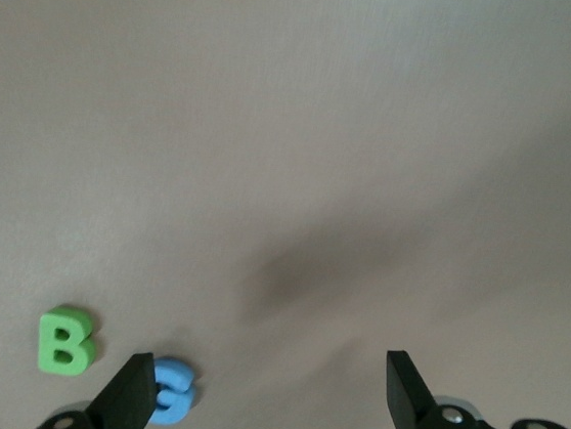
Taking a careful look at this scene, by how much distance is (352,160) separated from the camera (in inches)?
6.97

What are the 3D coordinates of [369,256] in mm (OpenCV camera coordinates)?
(39, 20, 184)

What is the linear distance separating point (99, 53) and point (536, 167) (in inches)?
7.90

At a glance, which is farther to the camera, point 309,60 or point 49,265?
point 49,265

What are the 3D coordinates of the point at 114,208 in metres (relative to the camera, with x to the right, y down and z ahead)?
(-0.081, -0.003, 0.189)

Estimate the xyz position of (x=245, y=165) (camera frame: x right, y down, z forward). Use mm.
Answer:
(-18, -22, 181)

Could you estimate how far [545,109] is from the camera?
0.17 meters

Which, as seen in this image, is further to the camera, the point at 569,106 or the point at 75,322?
the point at 75,322

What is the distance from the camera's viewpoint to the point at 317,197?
0.594ft

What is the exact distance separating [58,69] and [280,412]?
0.20 meters

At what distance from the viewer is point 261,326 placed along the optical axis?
19.4 cm

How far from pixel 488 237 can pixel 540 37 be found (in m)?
0.09

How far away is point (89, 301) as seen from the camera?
0.20 m

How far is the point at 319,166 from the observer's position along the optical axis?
0.18 metres

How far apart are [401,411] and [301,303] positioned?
0.244 feet

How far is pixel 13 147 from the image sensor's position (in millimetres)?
187

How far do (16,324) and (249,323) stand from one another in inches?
4.70

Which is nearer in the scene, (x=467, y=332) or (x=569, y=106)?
(x=569, y=106)

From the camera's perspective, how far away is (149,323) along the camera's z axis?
19.8cm

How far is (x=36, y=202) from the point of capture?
0.19 metres

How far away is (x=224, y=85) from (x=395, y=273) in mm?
116
